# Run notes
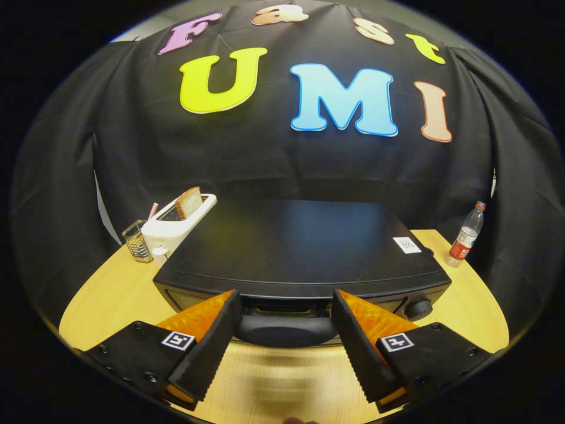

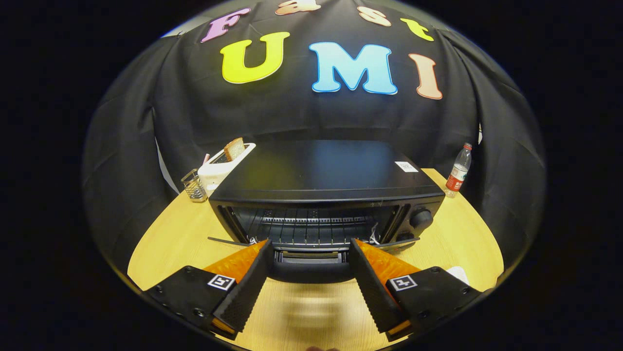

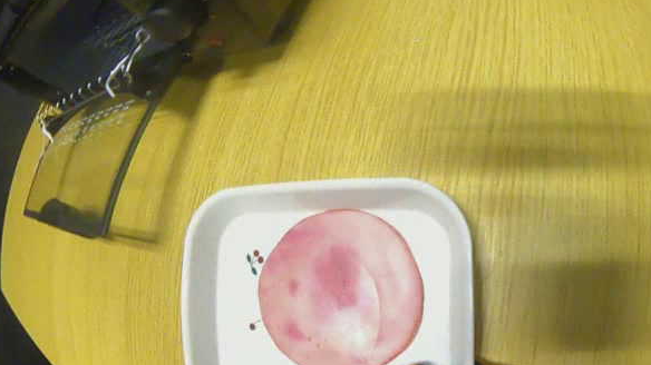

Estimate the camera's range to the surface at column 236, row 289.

183 millimeters

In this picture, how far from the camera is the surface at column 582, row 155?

124 millimeters

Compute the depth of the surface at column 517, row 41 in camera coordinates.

164 millimeters

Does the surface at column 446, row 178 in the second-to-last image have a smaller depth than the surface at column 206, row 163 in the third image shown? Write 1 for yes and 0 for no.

0

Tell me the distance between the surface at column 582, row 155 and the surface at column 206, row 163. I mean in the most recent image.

219 millimeters

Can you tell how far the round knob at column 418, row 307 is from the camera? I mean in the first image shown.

135 millimeters

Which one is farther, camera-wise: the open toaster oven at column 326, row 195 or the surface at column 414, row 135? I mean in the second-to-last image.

the surface at column 414, row 135

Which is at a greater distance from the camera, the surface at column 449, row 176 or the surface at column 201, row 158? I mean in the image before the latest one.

the surface at column 201, row 158

